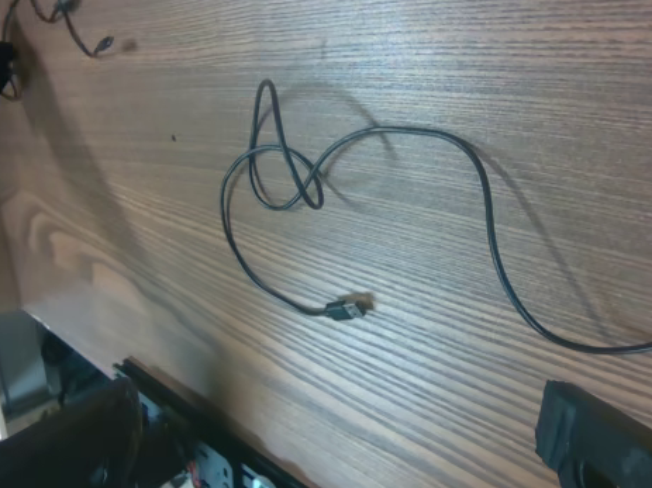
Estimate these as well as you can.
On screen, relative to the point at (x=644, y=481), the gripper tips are higher.
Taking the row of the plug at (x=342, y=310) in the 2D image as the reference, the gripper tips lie below it.
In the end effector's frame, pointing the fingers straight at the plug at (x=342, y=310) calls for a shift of 0.003 metres left and 0.104 metres down.
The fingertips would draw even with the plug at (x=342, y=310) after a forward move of 0.192 metres.
